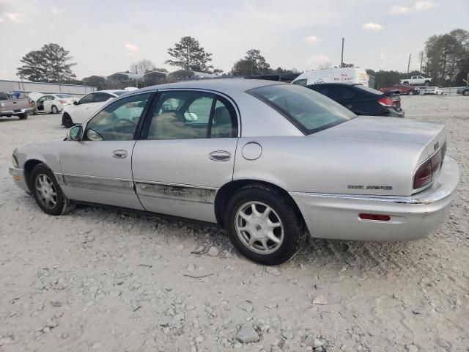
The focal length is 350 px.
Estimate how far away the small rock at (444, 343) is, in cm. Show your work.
Edges: (438, 337), (449, 351)
Real span ≈ 9.8 cm
Span in pixels = √((449 - 438)² + (351 - 337)²) = 18 px
Depth = focal length · real span / span in pixels = 350 · 9.8 / 18 = 190.6 cm
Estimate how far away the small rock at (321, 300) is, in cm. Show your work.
Edges: (312, 301), (328, 301)
Real span ≈ 11.0 cm
Span in pixels = 328 - 312 = 16 px
Depth = focal length · real span / span in pixels = 350 · 11.0 / 16 = 240.6 cm
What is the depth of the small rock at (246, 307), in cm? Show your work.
Edges: (239, 304), (252, 311)
Real span ≈ 10.1 cm
Span in pixels = √((252 - 239)² + (311 - 304)²) = 15 px
Depth = focal length · real span / span in pixels = 350 · 10.1 / 15 = 235.7 cm
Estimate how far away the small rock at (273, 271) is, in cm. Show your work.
Edges: (265, 270), (281, 272)
Real span ≈ 13.0 cm
Span in pixels = √((281 - 265)² + (272 - 270)²) = 16 px
Depth = focal length · real span / span in pixels = 350 · 13.0 / 16 = 284.4 cm
